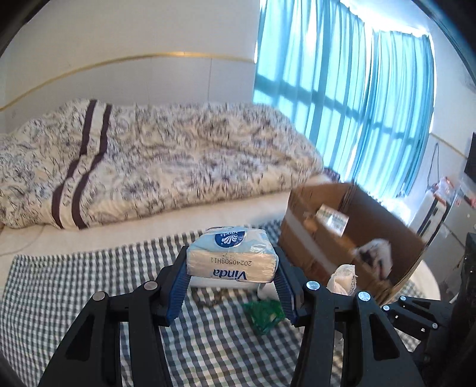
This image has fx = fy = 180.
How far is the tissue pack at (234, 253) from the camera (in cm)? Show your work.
True size ~ 4.8 cm
Opposite edges: (187, 250), (277, 256)
Apparent size = sqrt((277 - 187)**2 + (256 - 250)**2) = 90 px
Distance from the camera = focal length * true size / apparent size = 180 * 4.8 / 90 = 9.6 cm
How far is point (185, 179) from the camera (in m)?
0.496
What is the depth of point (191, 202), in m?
0.500
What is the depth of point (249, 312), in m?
0.264
